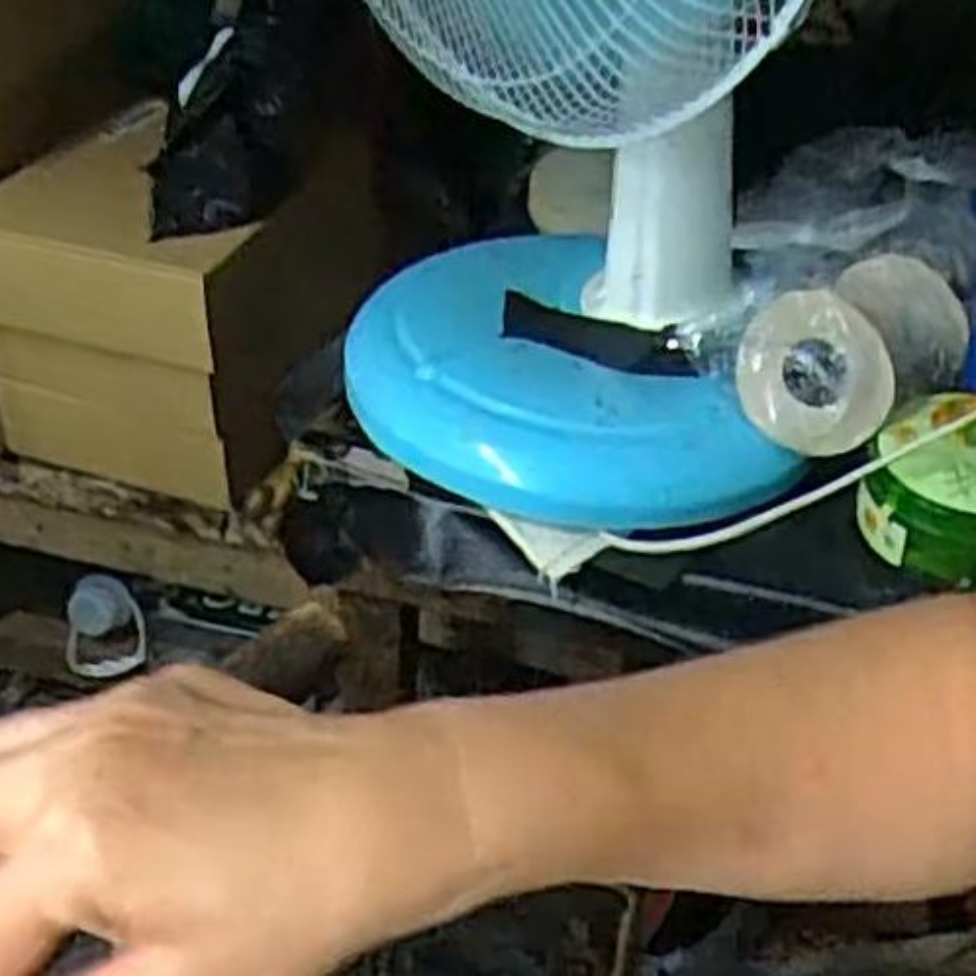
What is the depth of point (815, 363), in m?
0.660
